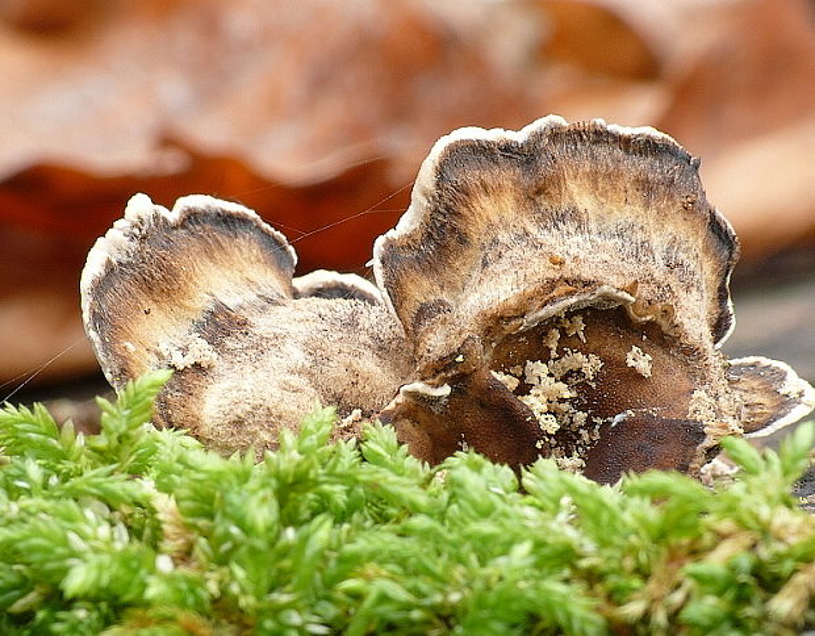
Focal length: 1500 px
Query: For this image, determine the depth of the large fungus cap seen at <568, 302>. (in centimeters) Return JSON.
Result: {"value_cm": 13.3}
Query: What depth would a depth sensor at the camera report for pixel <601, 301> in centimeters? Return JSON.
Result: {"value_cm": 13.6}
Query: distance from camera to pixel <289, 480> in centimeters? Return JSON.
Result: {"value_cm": 11.3}
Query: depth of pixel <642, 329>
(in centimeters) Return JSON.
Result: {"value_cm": 13.9}
